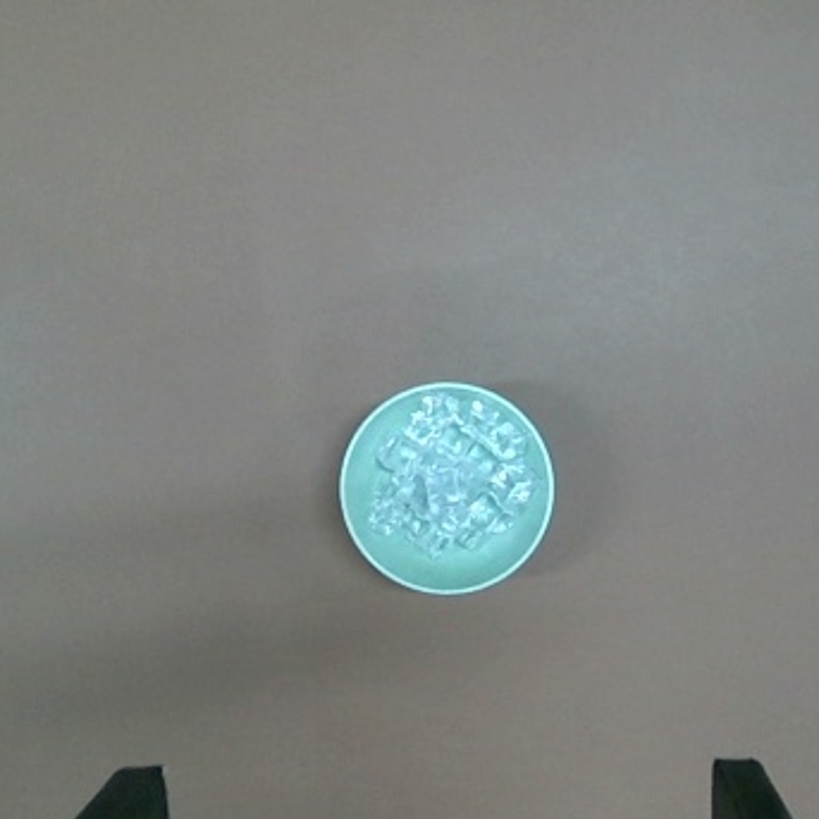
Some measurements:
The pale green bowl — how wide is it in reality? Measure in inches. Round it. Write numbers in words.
five inches

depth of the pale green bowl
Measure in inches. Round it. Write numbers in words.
twenty-four inches

